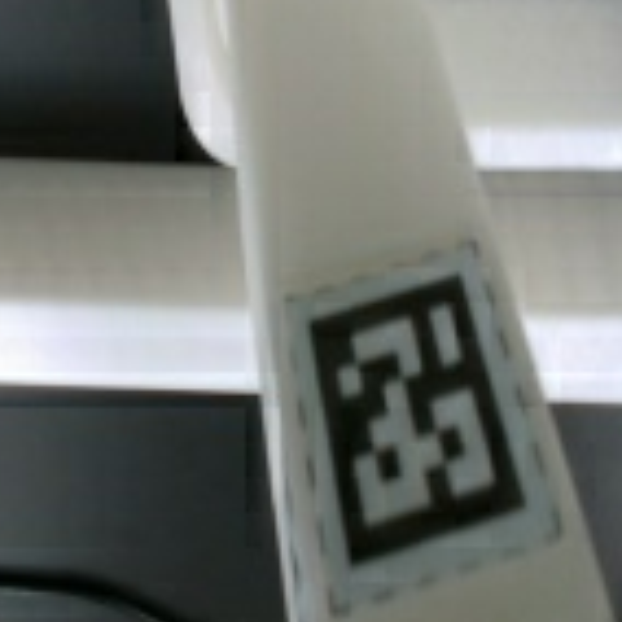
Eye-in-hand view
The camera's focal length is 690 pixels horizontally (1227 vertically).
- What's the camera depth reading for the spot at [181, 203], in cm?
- About 18.5 centimetres.
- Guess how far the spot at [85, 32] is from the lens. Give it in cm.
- Its depth is about 17.4 centimetres.
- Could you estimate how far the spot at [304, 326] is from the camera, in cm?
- Its depth is about 8.2 centimetres.
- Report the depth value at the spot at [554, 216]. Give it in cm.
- That's 18.1 centimetres.
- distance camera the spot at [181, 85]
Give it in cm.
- About 14.5 centimetres from the camera.
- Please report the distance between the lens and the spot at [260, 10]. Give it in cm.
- Looks like 10.3 centimetres.
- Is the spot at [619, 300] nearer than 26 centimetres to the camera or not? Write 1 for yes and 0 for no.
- 1
